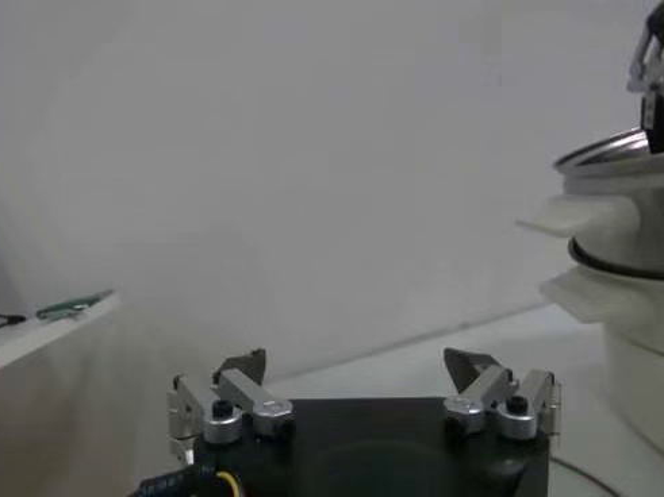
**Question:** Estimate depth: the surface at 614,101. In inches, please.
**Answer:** 23.0 inches.

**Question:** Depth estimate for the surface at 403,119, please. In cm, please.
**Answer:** 61.4 centimetres.

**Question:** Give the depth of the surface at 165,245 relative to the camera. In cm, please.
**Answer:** 67.7 centimetres.

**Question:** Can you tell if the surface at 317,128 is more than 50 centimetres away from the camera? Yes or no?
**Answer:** Yes.

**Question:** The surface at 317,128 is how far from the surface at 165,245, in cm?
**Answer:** 28.8 centimetres.

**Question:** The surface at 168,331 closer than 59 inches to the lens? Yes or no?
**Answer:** Yes.

